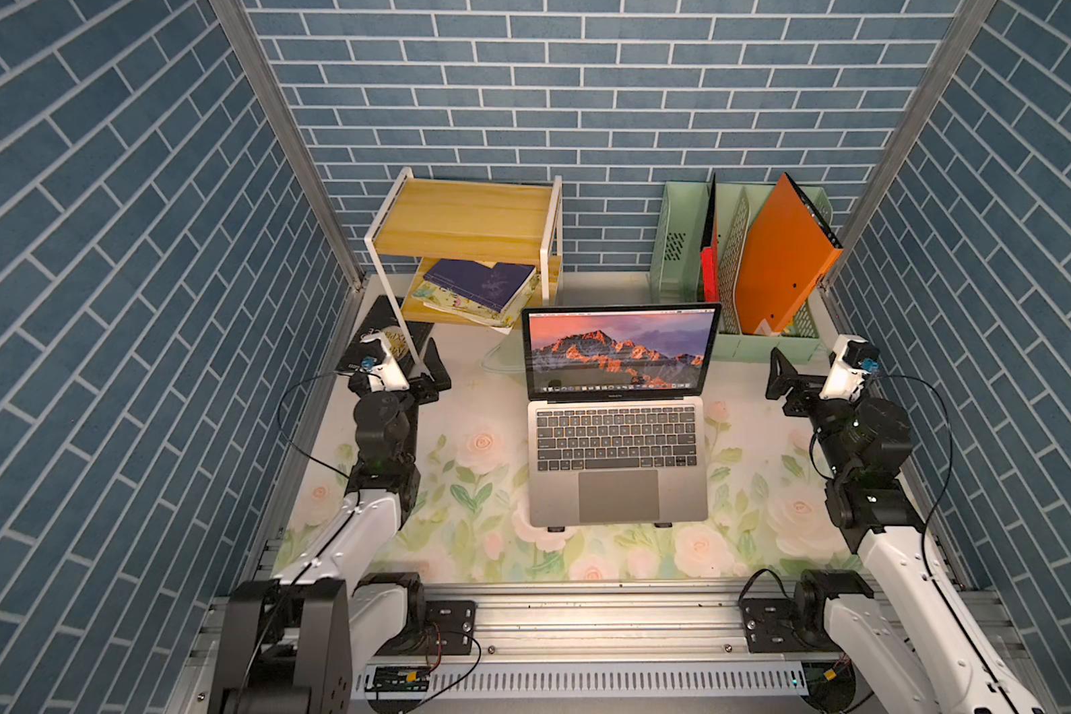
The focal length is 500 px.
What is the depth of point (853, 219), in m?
1.125
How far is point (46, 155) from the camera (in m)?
0.527
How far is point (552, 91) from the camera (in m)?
0.912
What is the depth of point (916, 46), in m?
0.861
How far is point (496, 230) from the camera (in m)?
0.829
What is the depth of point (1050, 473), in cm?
69.6
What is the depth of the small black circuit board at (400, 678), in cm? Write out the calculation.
Real span ≈ 8.4 cm
Edge pixels: (372, 678), (429, 678)
Apparent span = 429 - 372 = 57 px
Depth = focal length × real span / apparent span = 500 × 8.4 / 57 = 73.7 cm
